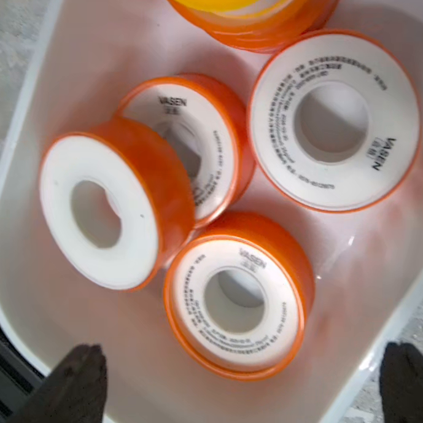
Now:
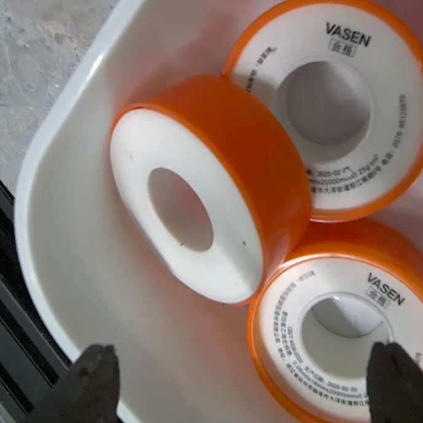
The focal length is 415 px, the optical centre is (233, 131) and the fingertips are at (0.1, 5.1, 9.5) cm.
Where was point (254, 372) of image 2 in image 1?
[177, 342]
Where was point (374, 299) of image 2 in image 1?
[247, 267]
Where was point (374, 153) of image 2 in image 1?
[210, 173]
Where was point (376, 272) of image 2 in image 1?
[243, 246]
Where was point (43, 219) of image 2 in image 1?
[1, 262]
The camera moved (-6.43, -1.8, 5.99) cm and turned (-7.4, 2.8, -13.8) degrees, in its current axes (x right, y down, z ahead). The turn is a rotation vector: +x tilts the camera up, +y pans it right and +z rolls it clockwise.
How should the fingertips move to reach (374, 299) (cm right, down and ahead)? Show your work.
In image 1: (247, 267)
Lens distortion: small
Corrected for the turn = (247, 267) rotated by (7.4, -2.8, 13.8) degrees = (201, 207)
Disparity in x = 201 - 374 = -173 px
Pixels from centre = 201 - 233 = -32 px
Depth = (focal length * move right - pixels from centre * move ahead) / disparity = (415 * (-6.43) - (-32) * 5.99) / (-173) = (-2668.45 - (-191.68)) / (-173) = -2476.77 / (-173) = 14.3 cm
Right of the camera: about 4.9 cm
Down from the camera: about 5.4 cm
Offset = (right, down, depth) - fingertips = (4.9, 5.4, 14.3) - (0.1, 5.1, 9.5) = (4.8, 0.3, 4.8) cm
Between the fingers? no
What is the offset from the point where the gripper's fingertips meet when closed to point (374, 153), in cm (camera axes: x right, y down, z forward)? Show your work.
In image 1: (210, 173)
Lens distortion: small
Corrected for the turn = (210, 173) rotated by (7.4, -2.8, 13.8) degrees = (187, 111)
Disparity in x = 187 - 374 = -187 px
Pixels from centre = 187 - 233 = -46 px
Depth = (focal length * move right - pixels from centre * move ahead) / disparity = (415 * (-6.43) - (-46) * 5.99) / (-187) = (-2668.45 - (-275.54)) / (-187) = -2392.91 / (-187) = 12.8 cm
Right of the camera = (x - centre x) * depth / focal length = (374 - 233) * 12.8 / 415 = 4.3 cm
Down from the camera = (y - centre y) * depth / focal length = (153 - 131) * 12.8 / 415 = 0.7 cm
Offset = (right, down, depth) - fingertips = (4.3, 0.7, 12.8) - (0.1, 5.1, 9.5) = (4.2, -4.4, 3.3) cm
Between the fingers? no
